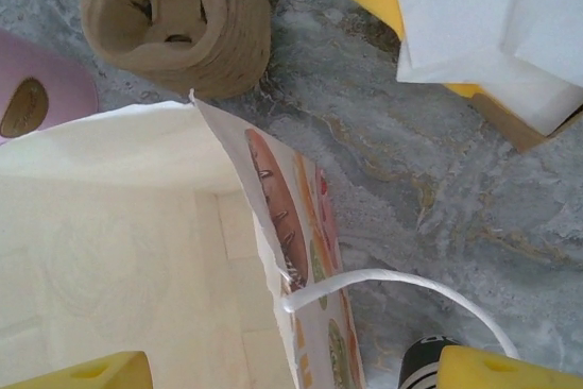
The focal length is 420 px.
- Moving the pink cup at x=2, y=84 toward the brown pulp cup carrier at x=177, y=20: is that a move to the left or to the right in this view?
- right
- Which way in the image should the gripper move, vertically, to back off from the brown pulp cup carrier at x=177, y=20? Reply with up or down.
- down
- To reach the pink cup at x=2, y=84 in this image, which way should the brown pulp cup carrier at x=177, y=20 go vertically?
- down
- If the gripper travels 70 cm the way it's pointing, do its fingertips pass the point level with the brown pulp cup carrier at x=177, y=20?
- yes
